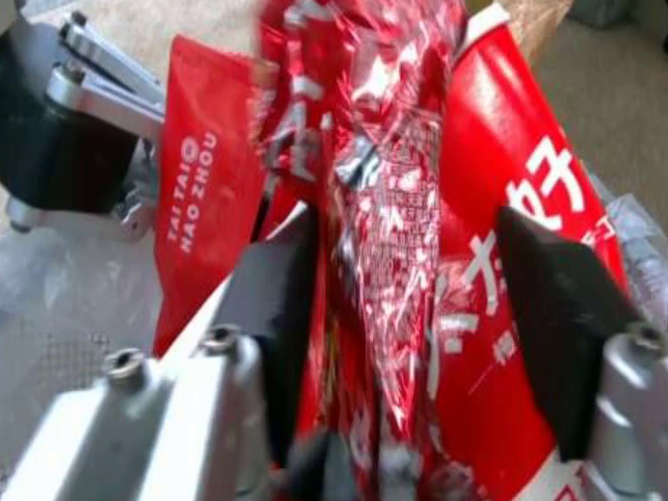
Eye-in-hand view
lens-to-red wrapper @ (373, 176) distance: 103 millimetres
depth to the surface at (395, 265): 100 millimetres
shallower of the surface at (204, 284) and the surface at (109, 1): the surface at (204, 284)
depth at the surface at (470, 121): 126 millimetres
